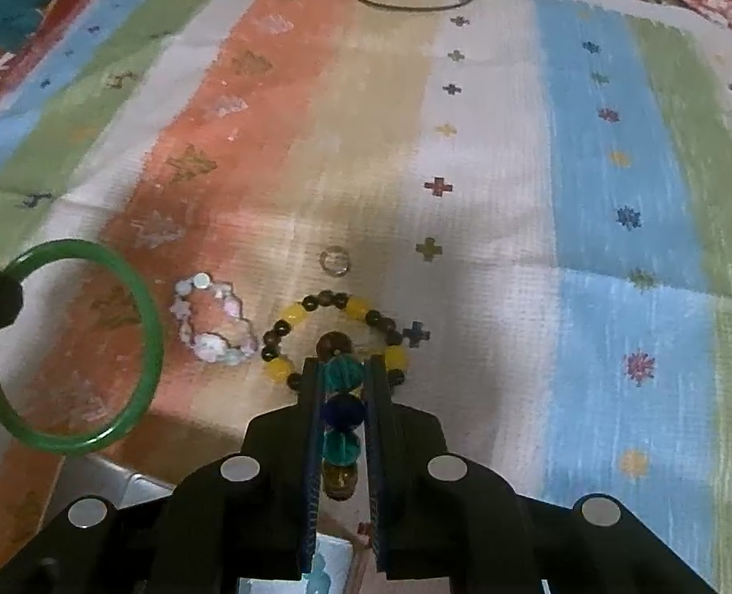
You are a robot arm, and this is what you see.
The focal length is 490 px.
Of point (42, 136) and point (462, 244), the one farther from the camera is point (42, 136).
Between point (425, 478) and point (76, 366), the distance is 278 millimetres.
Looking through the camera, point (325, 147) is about 364 millimetres away.
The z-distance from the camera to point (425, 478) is 77 millimetres.
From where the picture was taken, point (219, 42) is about 445 millimetres away.
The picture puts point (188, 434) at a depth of 261 millimetres.
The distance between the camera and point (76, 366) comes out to 275 millimetres.
